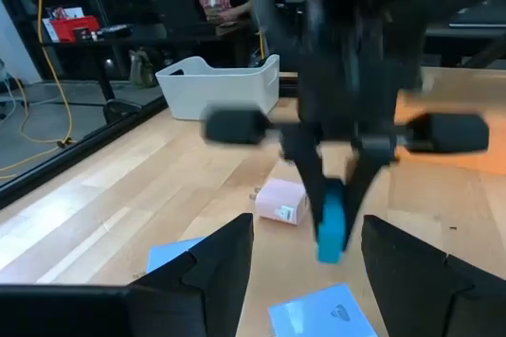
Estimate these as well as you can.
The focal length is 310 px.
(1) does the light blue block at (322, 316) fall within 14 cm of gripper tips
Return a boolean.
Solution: True
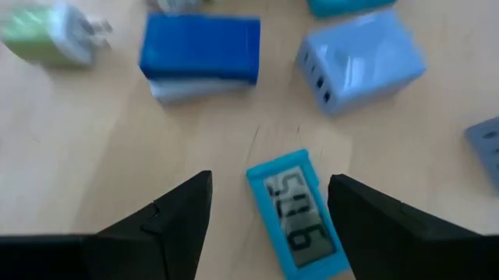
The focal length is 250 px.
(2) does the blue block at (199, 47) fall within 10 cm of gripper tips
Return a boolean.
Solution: True
